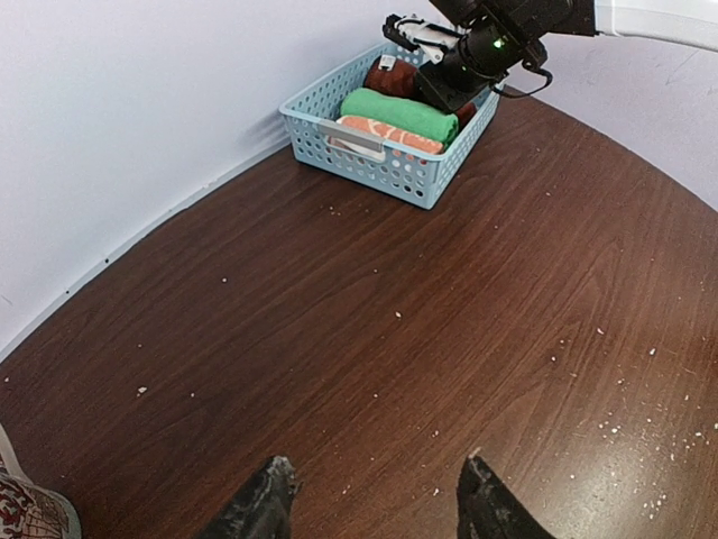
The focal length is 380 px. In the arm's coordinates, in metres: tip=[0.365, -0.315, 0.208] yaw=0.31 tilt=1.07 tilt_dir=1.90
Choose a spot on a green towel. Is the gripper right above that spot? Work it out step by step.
Green towel: at (415, 117)
Where the gripper would land: (377, 508)
Gap right in the image ≈ 0.046 m
Gap up in the image ≈ 0.385 m
Image right, in the arm's axes = (cos(yaw), sin(yaw)) = (cos(0.31), sin(0.31)) = (0.952, 0.305)
Image up, in the arm's axes = (-sin(yaw), cos(yaw)) = (-0.305, 0.952)
Move = gap right * image right + gap up * image up = 0.046 * (0.952, 0.305) + 0.385 * (-0.305, 0.952) = (-0.074, 0.381) m
New position = tip + move = (0.365, -0.315) + (-0.074, 0.381) = (0.291, 0.066) m
Length of the move = sqrt((-0.074)^2 + 0.381^2) = 0.388 m
Lined up (within 0.02 m)? 0.388 >= 0.02, so no
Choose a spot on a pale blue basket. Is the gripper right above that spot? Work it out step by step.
Pale blue basket: at (405, 173)
Where the gripper would land: (377, 508)
Gap right in the image ≈ 0.030 m
Gap up in the image ≈ 0.311 m
Image right, in the arm's axes = (cos(yaw), sin(yaw)) = (cos(0.31), sin(0.31)) = (0.952, 0.305)
Image up, in the arm's axes = (-sin(yaw), cos(yaw)) = (-0.305, 0.952)
Move = gap right * image right + gap up * image up = 0.030 * (0.952, 0.305) + 0.311 * (-0.305, 0.952) = (-0.066, 0.305) m
New position = tip + move = (0.365, -0.315) + (-0.066, 0.305) = (0.299, -0.010) m
Length of the move = sqrt((-0.066)^2 + 0.305^2) = 0.312 m
Lined up (within 0.02 m)? 0.312 >= 0.02, so no
